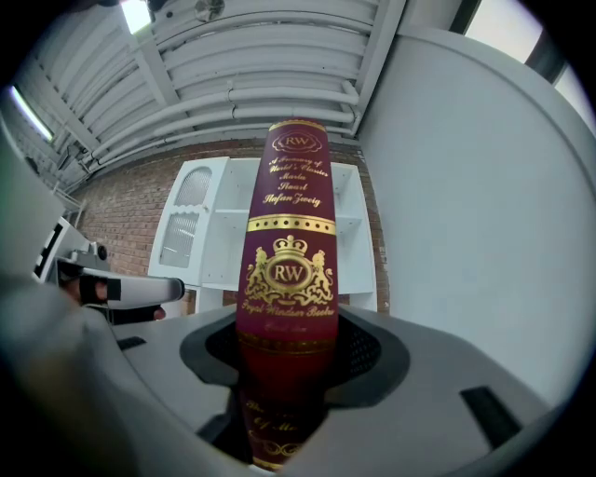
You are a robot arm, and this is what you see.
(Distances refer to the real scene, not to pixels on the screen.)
The Euclidean distance from pixel 331,339 to pixel 273,220 measures 7.2 cm.
Pixel 331,339 has a depth from the camera of 6.5 cm.
The camera's distance to pixel 355,168 comes out to 70.0 cm.
The distance of pixel 355,168 from pixel 181,243 is about 93.3 cm.
